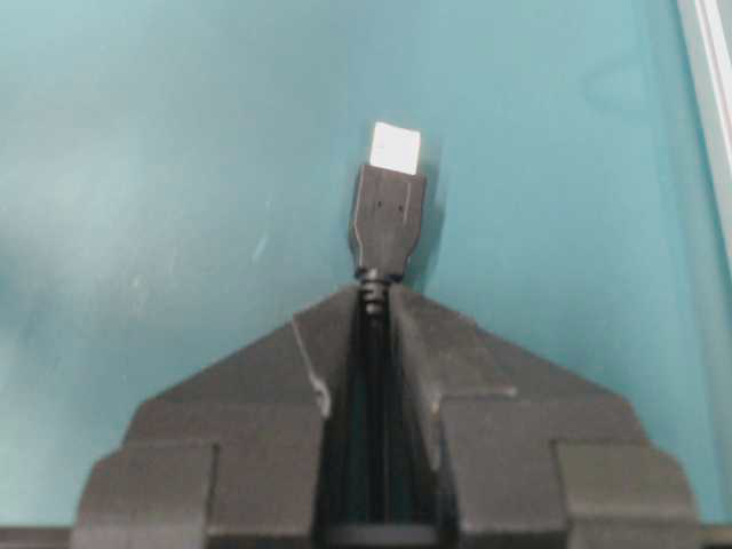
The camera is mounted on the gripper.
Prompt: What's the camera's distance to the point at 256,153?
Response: Somewhere near 15.7 cm.

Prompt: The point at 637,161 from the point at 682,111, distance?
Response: Close to 1.8 cm.

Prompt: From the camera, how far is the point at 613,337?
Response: Estimated at 14.4 cm.

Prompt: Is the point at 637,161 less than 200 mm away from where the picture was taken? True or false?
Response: True.

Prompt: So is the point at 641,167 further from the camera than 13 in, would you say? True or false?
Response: False.

